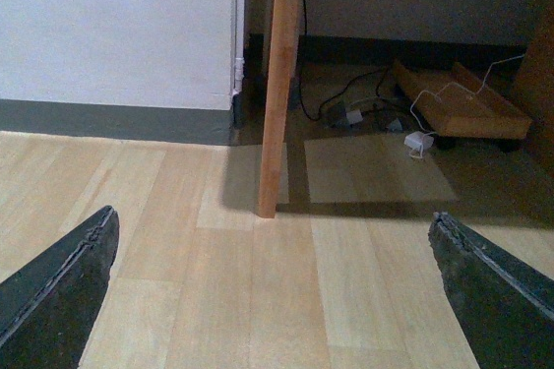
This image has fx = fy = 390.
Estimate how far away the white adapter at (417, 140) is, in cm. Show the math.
Real size ~ 6.8 cm
Edges: (407, 136), (430, 146)
Size in pixels = sqrt((430 - 407)**2 + (146 - 136)**2) = 25 px
Depth = focal length * real size / size in pixels = 390 * 6.8 / 25 = 106.1 cm
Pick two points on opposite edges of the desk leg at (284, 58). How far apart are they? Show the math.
Real size ~ 3.9 cm
Edges: (269, 57), (293, 59)
Size in pixels = sqrt((293 - 269)**2 + (59 - 57)**2) = 24 px
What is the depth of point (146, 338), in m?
0.602
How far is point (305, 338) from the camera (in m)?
0.606
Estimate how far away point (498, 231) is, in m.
0.831
